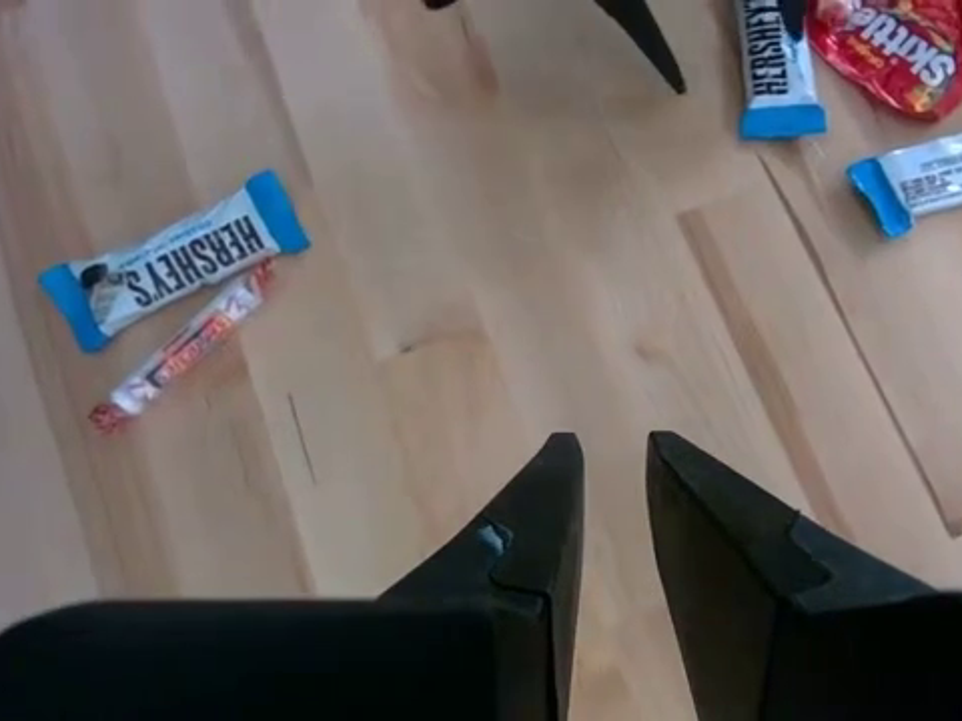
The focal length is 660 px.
The bar, left of the hand or right of it? left
My hand camera: how far up or down to the bar from my aim (centimetres)? 0.3 up
Would the hand remain short of the bar following a 20cm forward move along its axis? Yes or no? No.
What is the depth gap between the gripper fingertips and the pinkish stick, along the approach direction only (centimetres)? Number only. 12.8
Looking at the image, how far left or right of the fingertips is the pinkish stick (centimetres)? 15.2 to the left
